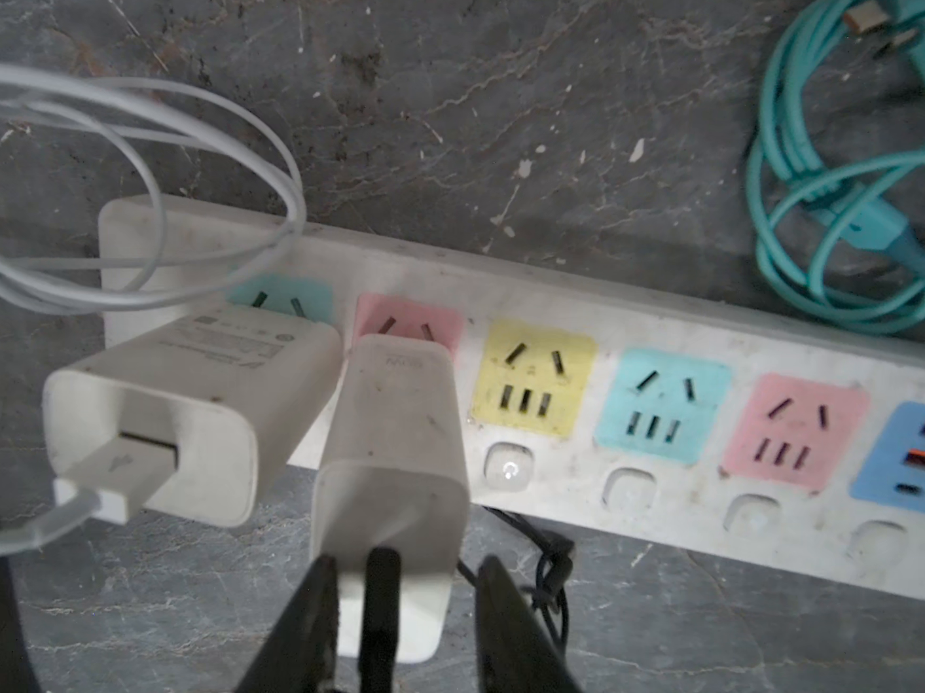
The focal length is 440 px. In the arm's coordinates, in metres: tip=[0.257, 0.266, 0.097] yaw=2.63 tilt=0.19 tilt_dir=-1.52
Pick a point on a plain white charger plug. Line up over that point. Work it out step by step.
Plain white charger plug: at (393, 419)
Where the gripper would land: (404, 573)
Error right in the picture ≈ -0.004 m
Error up in the picture ≈ 0.028 m
Picture right, in the arm's axes = (cos(yaw), sin(yaw)) = (cos(2.63), sin(2.63)) = (-0.872, 0.490)
Picture up, in the arm's axes = (-sin(yaw), cos(yaw)) = (-0.490, -0.872)
Move = error right * picture right + error up * picture up = -0.004 * (-0.872, 0.490) + 0.028 * (-0.490, -0.872) = (-0.010, -0.026) m
Goal = tip + move = (0.257, 0.266) + (-0.010, -0.026) = (0.247, 0.240) m
Distance to move = sqrt((-0.010)^2 + (-0.026)^2) = 0.028 m
Lined up to begin with (within 0.02 m)? 0.028 >= 0.02, so no
